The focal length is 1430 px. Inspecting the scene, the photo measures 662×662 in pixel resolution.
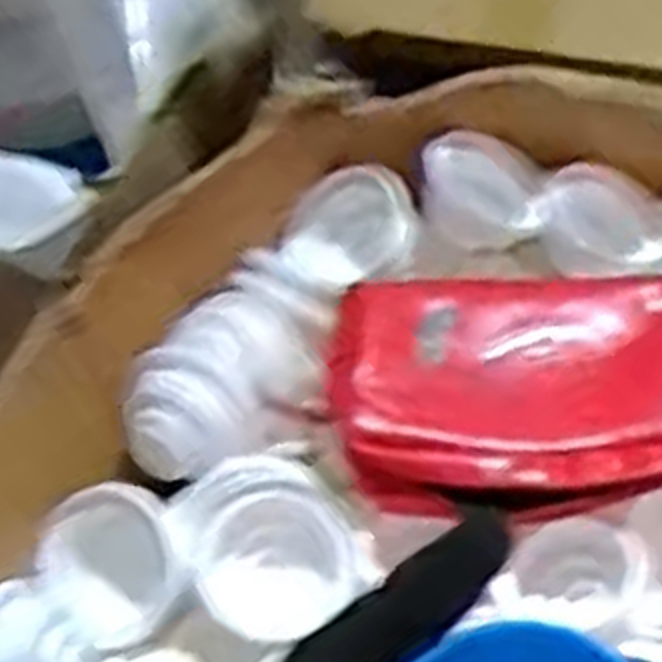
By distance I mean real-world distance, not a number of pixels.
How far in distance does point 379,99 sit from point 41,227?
0.656 feet

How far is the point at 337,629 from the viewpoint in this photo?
36.6 cm

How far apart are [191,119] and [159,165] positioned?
31mm

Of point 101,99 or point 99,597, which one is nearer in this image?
point 99,597

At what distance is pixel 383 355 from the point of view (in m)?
0.684

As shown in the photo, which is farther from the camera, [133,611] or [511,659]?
[133,611]

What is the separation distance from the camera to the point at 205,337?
705mm

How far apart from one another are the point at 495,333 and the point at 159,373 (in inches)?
6.40

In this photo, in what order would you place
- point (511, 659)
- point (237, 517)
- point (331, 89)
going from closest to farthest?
point (511, 659) → point (237, 517) → point (331, 89)

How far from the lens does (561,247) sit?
2.585 ft

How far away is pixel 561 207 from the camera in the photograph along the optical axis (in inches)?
30.93

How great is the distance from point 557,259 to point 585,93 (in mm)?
94

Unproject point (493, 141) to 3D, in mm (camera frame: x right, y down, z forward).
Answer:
(88, -102, 778)

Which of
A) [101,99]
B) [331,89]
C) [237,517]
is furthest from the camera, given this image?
[101,99]

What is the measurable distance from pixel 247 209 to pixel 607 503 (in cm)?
24.7

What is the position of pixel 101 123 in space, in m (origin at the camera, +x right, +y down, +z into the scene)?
(-0.177, -0.160, 1.142)

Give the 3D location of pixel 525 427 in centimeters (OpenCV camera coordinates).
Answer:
(9.1, 4.5, 67.0)

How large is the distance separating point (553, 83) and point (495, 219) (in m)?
0.081

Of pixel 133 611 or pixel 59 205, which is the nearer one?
pixel 133 611

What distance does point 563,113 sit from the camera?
2.488ft

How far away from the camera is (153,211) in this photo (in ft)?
2.345

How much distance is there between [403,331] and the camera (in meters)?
0.691

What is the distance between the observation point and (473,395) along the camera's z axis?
0.675 meters
